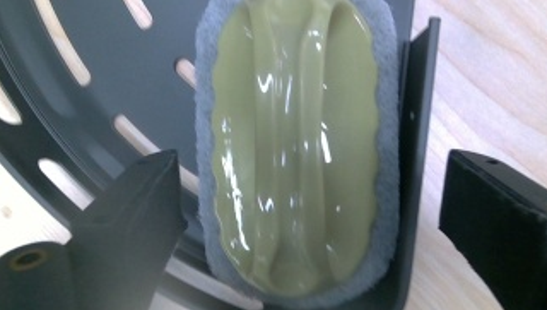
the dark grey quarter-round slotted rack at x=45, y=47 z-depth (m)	0.177
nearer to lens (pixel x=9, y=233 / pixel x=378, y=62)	pixel x=378, y=62
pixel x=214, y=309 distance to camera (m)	0.158
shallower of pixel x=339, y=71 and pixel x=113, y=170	pixel x=339, y=71
